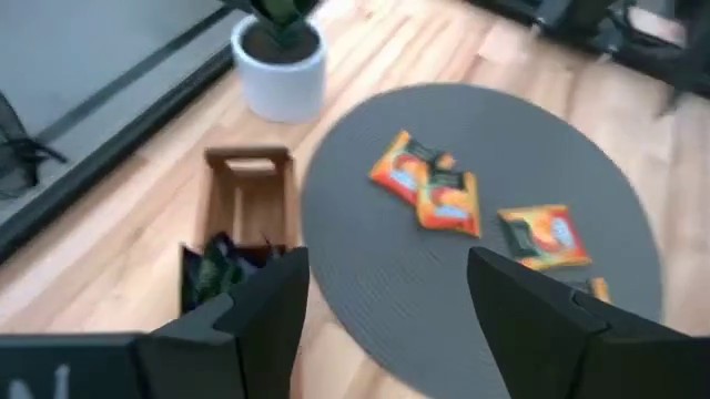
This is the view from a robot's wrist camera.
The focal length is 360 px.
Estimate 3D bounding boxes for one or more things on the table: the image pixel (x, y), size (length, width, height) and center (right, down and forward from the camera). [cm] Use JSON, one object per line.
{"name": "white plant pot", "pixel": [275, 92], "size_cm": [9.2, 5.4, 7.2], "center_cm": [-7.9, -12.3, 38.6]}

